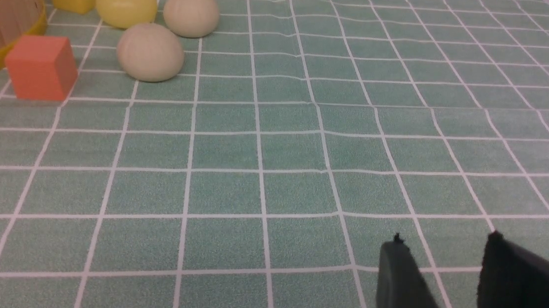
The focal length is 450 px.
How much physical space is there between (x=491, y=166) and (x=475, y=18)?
0.824ft

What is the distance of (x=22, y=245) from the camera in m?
0.242

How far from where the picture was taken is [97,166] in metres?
0.291

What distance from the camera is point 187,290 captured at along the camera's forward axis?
0.229m

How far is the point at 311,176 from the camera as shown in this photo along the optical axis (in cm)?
29.9

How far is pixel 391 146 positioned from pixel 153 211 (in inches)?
6.86

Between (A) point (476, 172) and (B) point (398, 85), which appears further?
(B) point (398, 85)

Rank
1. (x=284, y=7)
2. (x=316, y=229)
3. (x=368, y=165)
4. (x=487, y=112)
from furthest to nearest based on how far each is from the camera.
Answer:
(x=284, y=7)
(x=487, y=112)
(x=368, y=165)
(x=316, y=229)

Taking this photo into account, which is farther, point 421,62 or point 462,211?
point 421,62

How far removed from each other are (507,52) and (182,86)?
0.321 metres

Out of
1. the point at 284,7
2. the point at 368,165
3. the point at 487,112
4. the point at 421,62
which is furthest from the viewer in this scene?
the point at 284,7

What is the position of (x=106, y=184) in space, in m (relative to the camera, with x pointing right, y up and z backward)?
(-0.105, -0.019, -0.279)

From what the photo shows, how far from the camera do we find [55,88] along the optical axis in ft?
1.083

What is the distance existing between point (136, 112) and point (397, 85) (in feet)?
0.717

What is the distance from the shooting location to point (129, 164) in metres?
0.295

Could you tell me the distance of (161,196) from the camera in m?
0.276

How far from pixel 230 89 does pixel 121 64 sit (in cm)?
8.8

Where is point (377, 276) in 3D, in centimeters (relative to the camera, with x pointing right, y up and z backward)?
(5.6, -6.7, -24.5)

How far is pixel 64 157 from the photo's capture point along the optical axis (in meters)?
0.294

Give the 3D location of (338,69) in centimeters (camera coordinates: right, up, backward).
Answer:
(5.7, 7.5, -40.3)

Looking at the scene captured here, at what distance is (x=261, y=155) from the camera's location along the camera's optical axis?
31.0 cm

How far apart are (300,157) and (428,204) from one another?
0.089 meters
